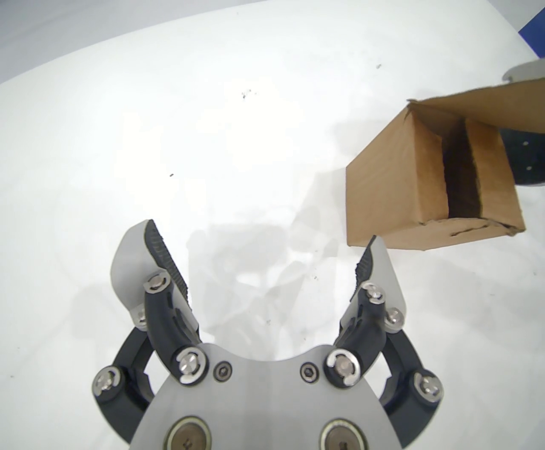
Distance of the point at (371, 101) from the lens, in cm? Roughly 22.5 centimeters.
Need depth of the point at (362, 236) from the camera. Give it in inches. Depth: 6.3 inches.
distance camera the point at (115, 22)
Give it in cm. It's 21.3 centimeters away.
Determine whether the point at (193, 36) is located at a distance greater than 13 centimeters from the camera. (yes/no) yes
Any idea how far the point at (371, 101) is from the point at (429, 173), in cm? roughly 15.7 centimeters
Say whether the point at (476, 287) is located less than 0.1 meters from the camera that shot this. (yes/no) no
